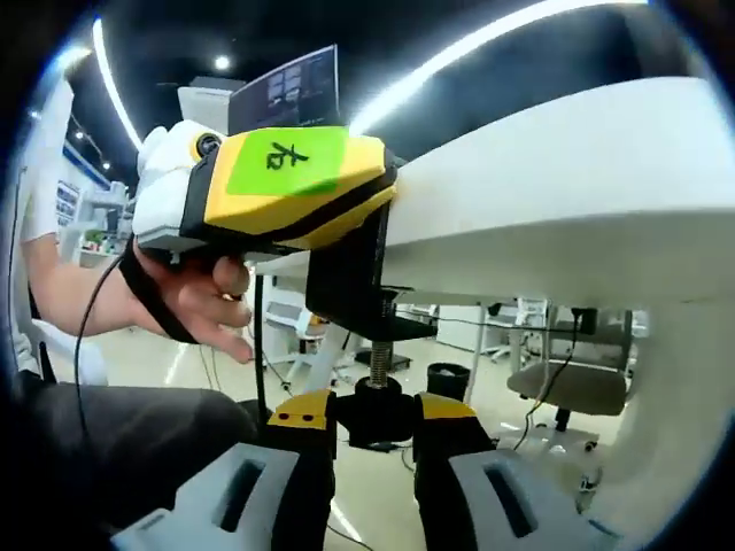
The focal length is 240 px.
closest to lens, the spot at pixel (407, 462) or the spot at pixel (510, 110): spot at pixel (407, 462)
estimated depth of the spot at pixel (420, 114) (feet): 8.4
the spot at pixel (492, 110) depth value (feet): 7.1
the spot at pixel (481, 119) distance from lens (feet): 7.9
depth reading for the spot at pixel (304, 365) (feet): 5.7
the spot at pixel (299, 435) camera depth (feet): 0.2
Distance (the spot at pixel (407, 462), the spot at pixel (299, 435)) (feet): 3.3
